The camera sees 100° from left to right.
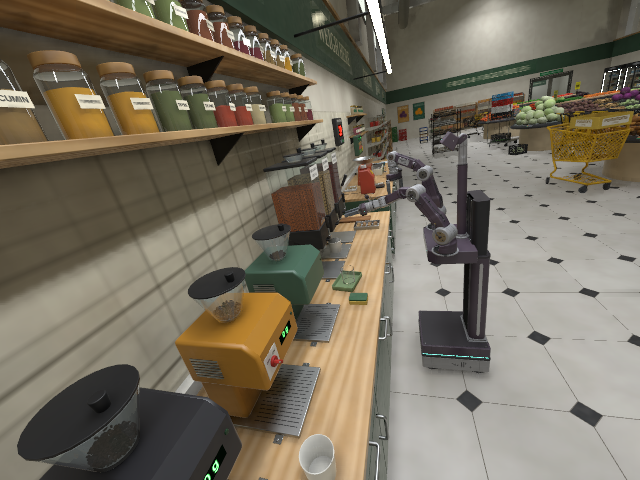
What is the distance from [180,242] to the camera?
1.087 metres

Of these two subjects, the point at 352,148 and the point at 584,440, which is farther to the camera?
the point at 352,148

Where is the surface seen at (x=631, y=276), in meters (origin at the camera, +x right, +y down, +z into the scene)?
(2.897, 0.339, 2.503)

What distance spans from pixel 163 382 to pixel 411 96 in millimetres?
20515

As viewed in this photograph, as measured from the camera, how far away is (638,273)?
2.523m

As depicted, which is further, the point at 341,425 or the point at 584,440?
the point at 584,440

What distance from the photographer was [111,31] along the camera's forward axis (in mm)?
744

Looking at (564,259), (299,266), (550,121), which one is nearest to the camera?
(299,266)

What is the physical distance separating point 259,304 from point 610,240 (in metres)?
4.177

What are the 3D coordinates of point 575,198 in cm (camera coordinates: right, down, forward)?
(413.7, -67.2, 435.9)

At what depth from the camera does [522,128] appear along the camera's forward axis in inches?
313.97

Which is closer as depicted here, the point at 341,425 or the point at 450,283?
the point at 341,425

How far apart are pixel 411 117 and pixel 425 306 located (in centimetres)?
1869.7

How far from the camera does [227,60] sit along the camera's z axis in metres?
1.191

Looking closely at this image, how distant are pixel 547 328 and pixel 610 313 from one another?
0.538m

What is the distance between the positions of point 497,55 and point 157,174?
2124.8 cm

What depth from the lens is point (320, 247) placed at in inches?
63.88

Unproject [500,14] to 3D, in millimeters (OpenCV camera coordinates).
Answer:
(10084, -12598, 15038)

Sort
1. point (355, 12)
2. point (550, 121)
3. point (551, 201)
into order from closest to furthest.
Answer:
point (551, 201) < point (355, 12) < point (550, 121)

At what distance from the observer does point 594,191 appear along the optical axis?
4.480 meters

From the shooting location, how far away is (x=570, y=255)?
9.751 feet

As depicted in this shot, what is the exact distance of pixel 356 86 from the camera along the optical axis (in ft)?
18.955

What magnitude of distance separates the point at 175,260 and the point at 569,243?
4.124 meters
